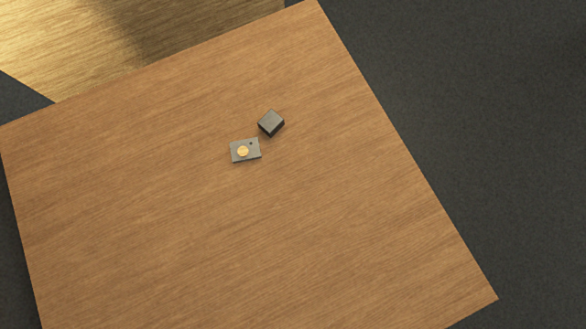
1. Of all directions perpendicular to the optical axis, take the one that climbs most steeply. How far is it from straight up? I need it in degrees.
75
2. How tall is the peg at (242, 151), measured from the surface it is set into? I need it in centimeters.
0.7
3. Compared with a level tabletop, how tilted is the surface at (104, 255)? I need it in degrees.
0
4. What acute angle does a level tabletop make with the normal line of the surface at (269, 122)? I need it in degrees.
90
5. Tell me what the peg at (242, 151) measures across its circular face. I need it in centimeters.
2.2
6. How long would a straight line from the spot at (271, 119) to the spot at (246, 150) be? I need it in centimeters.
8.2
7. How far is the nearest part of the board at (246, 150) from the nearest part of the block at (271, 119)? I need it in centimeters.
1.8
